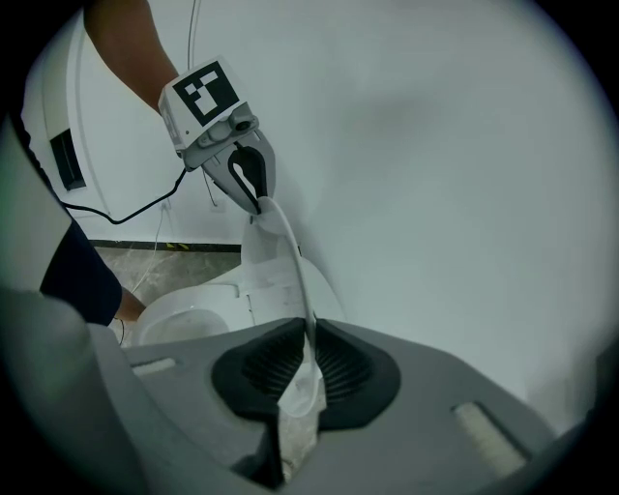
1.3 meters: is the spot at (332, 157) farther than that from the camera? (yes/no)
no
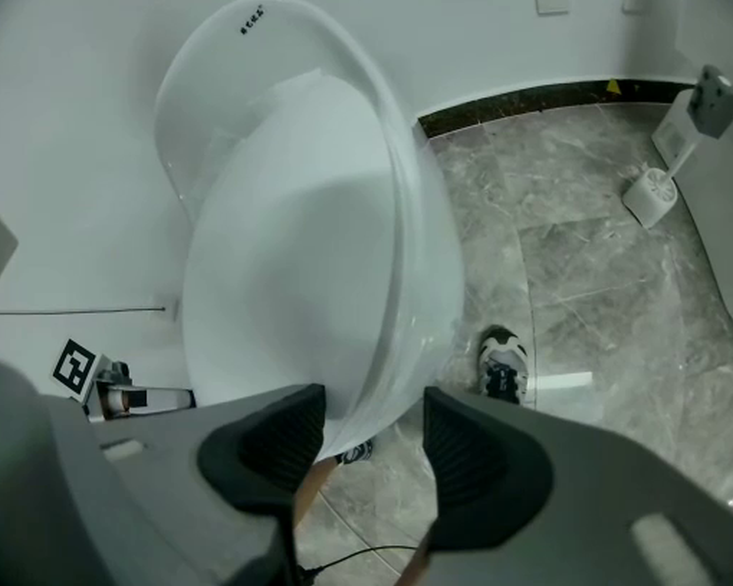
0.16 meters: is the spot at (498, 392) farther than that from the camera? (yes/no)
yes
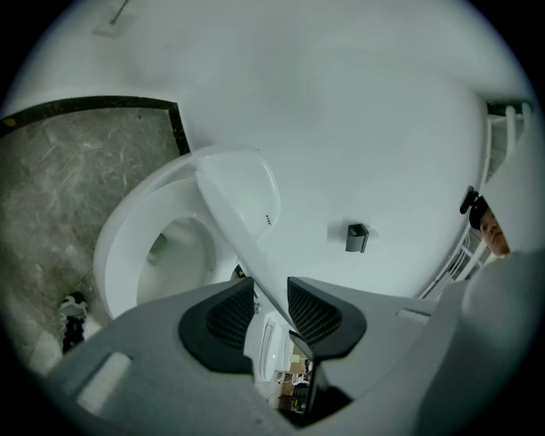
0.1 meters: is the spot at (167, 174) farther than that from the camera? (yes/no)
yes
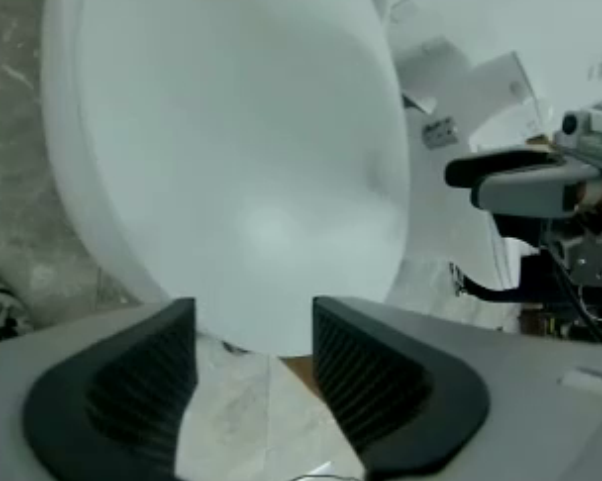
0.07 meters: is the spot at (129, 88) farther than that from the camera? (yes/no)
yes
